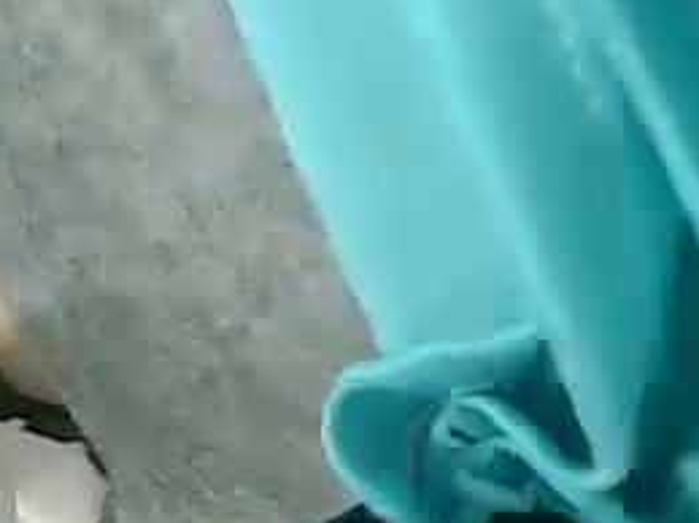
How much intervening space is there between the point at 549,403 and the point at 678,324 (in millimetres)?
16

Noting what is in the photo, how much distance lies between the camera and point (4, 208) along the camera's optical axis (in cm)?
20.2

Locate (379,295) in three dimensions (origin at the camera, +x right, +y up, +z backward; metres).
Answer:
(0.004, -0.004, -0.147)

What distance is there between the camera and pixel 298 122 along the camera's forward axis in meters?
0.14

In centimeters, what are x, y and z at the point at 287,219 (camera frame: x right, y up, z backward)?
(-0.8, 0.6, -16.7)

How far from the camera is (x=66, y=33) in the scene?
176mm

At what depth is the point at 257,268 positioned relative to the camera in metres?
0.18

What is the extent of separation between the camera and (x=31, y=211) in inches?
7.81

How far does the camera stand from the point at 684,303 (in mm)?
123

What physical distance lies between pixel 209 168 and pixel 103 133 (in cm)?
1.9

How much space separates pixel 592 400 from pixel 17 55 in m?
0.10

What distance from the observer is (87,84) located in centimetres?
17.9

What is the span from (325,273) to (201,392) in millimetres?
38

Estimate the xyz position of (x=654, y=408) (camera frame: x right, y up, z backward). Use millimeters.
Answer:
(32, -16, -126)

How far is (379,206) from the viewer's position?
14.1 cm

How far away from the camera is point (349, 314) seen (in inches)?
6.67
